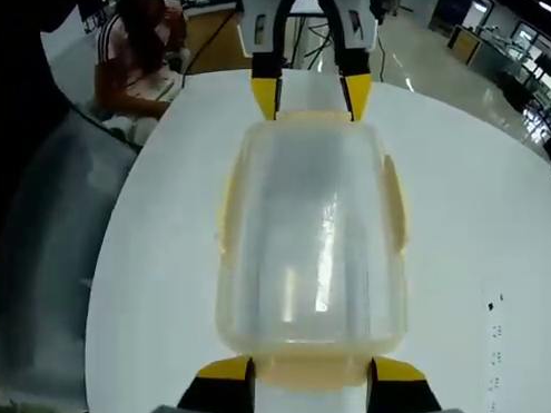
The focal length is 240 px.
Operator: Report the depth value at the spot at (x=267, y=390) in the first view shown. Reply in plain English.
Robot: About 18.8 cm.
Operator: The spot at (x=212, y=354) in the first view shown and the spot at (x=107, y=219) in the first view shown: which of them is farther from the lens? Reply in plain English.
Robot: The spot at (x=107, y=219) in the first view shown is the more distant one.
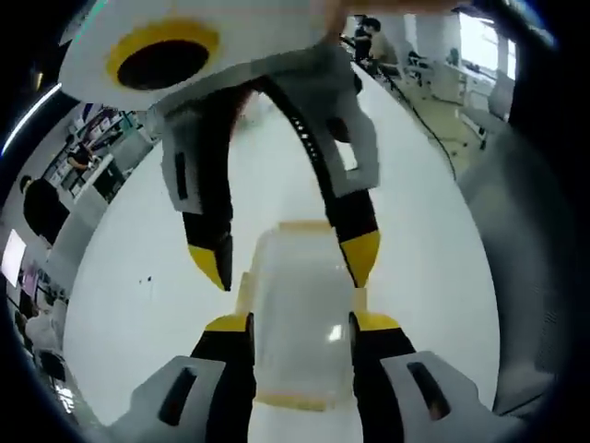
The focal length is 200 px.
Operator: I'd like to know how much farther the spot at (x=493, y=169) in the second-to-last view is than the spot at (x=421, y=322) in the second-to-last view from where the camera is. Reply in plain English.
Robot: Something like 12.6 cm.
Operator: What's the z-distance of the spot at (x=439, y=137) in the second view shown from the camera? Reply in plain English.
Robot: Roughly 160.6 cm from the viewpoint.
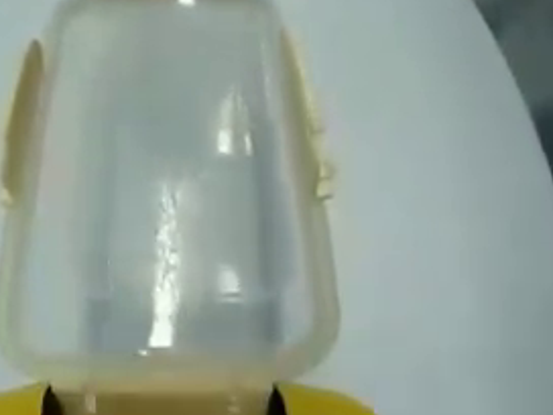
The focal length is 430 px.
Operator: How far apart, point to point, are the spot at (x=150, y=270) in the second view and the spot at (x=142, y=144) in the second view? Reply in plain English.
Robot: Approximately 246.4 cm.
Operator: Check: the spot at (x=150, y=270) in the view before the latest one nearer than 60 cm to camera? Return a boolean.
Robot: True
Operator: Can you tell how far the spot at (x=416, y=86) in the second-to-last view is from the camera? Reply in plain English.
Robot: It's 236.5 cm away.
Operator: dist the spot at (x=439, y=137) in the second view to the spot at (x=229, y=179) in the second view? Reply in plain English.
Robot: Straight line: 222.0 cm.
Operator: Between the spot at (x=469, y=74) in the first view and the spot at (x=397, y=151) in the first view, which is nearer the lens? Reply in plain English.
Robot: The spot at (x=397, y=151) in the first view.
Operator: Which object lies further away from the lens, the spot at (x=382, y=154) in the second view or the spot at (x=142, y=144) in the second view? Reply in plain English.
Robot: The spot at (x=142, y=144) in the second view, it's more distant.
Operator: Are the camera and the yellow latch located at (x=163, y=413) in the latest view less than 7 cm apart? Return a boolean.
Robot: False
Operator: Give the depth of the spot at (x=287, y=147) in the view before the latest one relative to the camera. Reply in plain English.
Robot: Depth: 44.8 cm.
